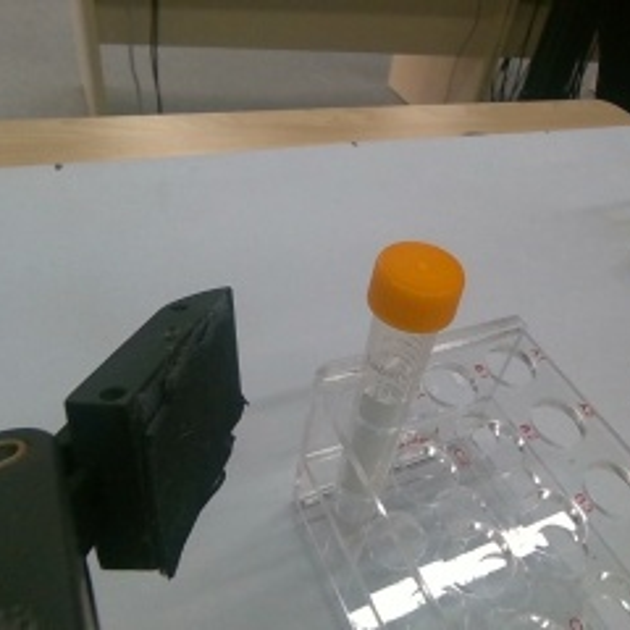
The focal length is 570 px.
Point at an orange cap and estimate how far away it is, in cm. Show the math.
Pixel: (416, 287)
Opposite edges: (374, 275), (458, 299)
Size in pixels = sqrt((458 - 374)^2 + (299 - 275)^2) = 87 px
Actual size ≈ 1.9 cm
Distance = focal length * actual size / size in pixels = 570 * 1.9 / 87 = 12.4 cm
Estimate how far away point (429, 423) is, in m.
0.16
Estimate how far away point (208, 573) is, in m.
0.19
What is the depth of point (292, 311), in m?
0.28
